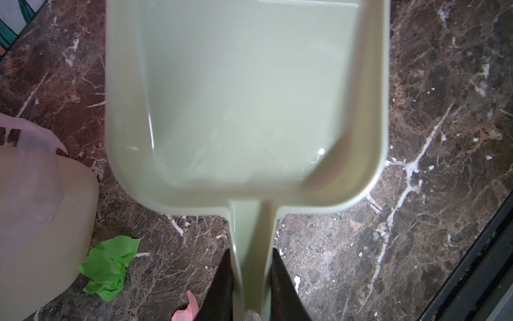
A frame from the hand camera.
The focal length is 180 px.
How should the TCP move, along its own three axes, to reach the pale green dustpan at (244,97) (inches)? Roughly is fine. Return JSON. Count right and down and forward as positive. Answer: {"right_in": 0, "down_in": -3, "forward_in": 1}
